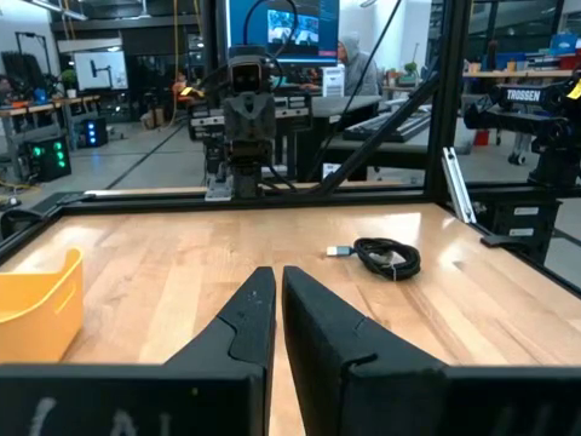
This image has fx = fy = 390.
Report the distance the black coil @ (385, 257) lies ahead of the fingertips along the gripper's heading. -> About 36 centimeters.
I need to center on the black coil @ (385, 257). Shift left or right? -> Right.
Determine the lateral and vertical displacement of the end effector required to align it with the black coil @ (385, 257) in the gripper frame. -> Right by 18 centimeters / down by 16 centimeters.
